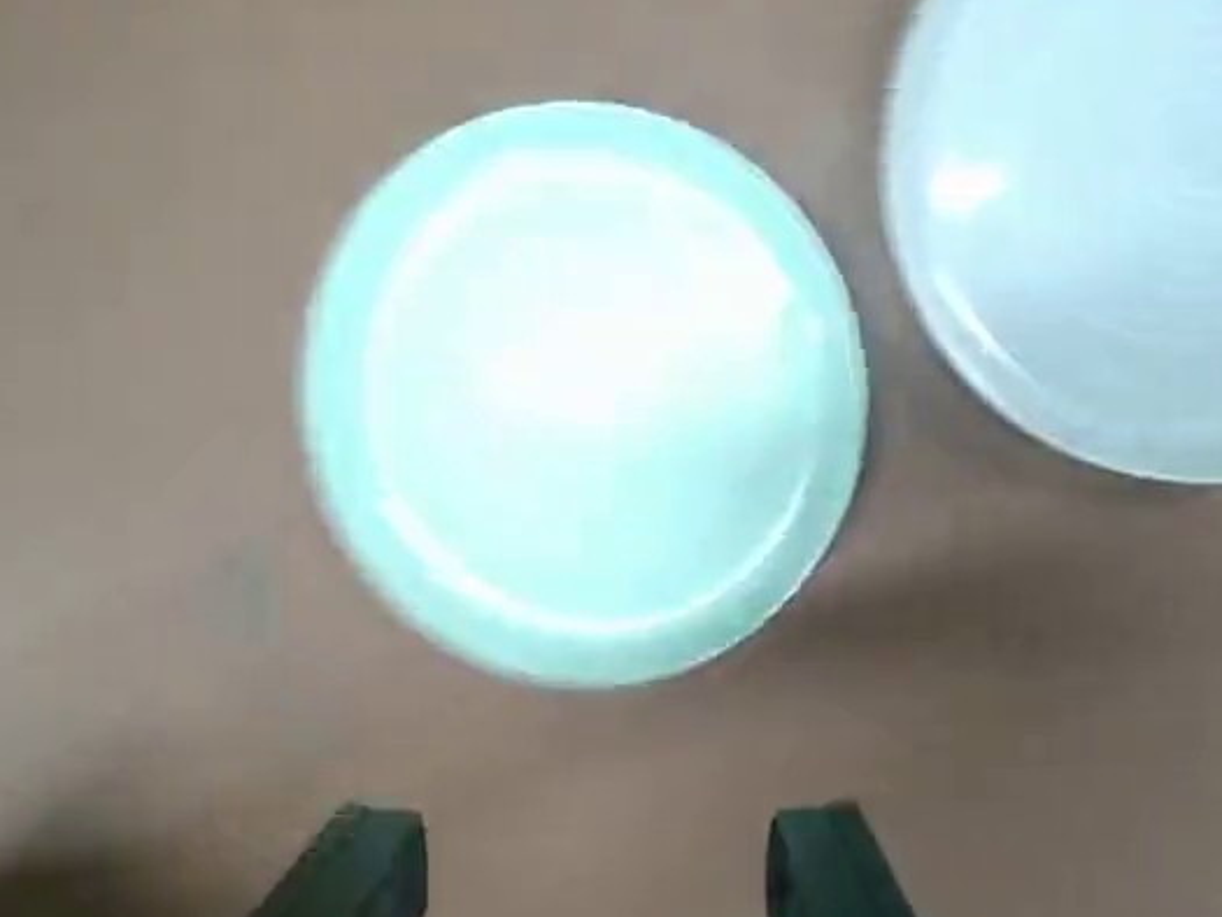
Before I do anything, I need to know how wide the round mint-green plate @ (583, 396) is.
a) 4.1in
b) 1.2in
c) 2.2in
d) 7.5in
d) 7.5in
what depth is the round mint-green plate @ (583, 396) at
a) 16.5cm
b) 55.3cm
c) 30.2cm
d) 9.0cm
c) 30.2cm
